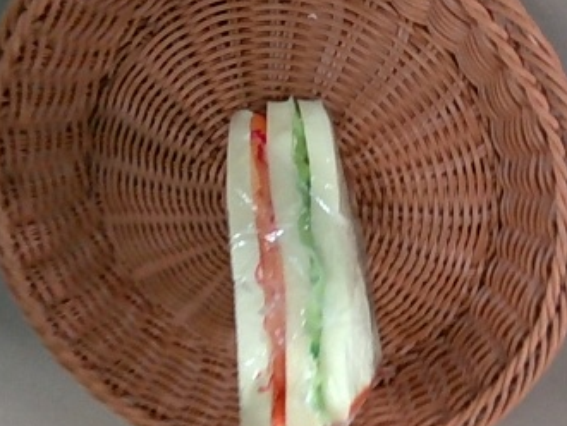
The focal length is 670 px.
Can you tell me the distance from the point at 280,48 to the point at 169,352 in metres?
0.18

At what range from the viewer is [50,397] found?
45.8cm

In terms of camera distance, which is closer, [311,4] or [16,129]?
[311,4]

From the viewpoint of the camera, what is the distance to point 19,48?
31.4 cm

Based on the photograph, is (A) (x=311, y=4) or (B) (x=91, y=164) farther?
(B) (x=91, y=164)

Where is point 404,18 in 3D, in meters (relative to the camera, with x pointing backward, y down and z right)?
(-0.300, -0.088, 0.055)

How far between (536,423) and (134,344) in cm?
23.4

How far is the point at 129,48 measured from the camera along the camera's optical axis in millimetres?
345

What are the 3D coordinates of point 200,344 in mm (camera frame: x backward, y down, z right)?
(-394, 77, -48)

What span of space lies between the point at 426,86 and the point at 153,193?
15.4 centimetres

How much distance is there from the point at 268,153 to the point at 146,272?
125 mm

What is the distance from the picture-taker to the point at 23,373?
0.46 m

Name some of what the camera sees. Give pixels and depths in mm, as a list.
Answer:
- basket (114, 122): 360 mm
- sandwich (292, 280): 273 mm

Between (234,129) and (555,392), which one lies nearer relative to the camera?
(234,129)

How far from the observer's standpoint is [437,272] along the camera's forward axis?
334 millimetres

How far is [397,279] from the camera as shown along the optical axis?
13.41 inches

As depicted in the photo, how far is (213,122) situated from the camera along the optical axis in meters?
0.34

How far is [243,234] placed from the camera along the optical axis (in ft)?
0.94
